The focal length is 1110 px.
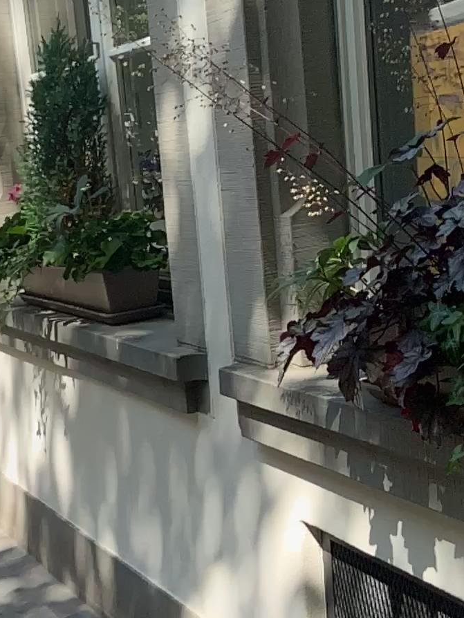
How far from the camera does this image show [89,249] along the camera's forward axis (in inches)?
119

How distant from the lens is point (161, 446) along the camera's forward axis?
2779 millimetres

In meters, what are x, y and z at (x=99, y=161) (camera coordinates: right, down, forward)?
(-0.39, -0.43, 3.20)

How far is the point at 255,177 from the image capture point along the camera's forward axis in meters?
2.23

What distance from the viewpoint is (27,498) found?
3.77 metres

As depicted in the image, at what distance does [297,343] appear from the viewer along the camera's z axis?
1689 millimetres

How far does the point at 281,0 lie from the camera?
214 cm

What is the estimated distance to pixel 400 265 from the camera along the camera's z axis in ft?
5.95

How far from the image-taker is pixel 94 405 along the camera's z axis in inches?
125

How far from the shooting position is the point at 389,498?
1920 millimetres

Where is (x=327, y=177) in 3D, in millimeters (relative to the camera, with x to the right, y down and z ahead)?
(169, -234, 1969)

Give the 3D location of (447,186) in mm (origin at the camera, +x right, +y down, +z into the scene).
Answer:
(333, -189, 1743)

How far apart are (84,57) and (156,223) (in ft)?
2.09
